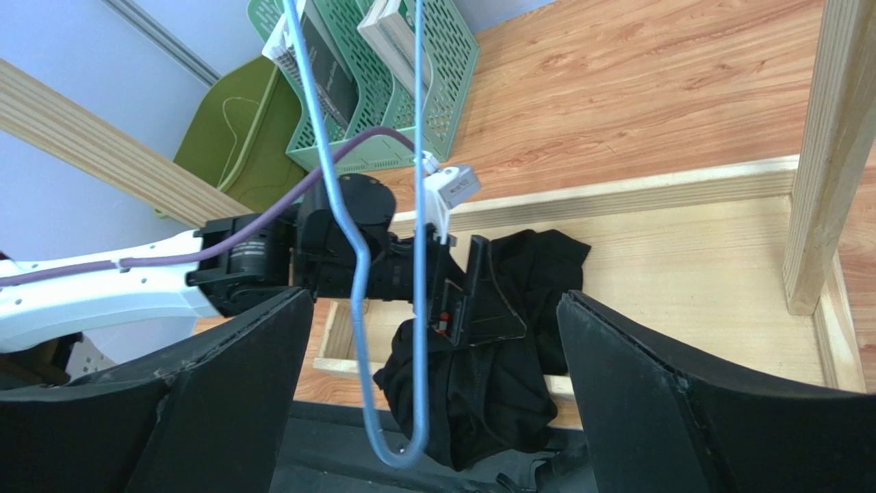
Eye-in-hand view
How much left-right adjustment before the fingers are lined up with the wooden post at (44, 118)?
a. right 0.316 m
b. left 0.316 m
b
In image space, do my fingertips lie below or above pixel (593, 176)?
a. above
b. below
b
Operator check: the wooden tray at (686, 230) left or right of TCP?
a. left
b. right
b
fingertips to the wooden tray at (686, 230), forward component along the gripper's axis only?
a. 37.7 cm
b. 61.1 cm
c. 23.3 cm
c
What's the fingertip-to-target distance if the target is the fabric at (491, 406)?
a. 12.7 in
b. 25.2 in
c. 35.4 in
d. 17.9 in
a
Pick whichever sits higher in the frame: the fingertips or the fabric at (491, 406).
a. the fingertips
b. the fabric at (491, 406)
a
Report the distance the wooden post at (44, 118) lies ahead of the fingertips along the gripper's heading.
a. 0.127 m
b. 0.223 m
b
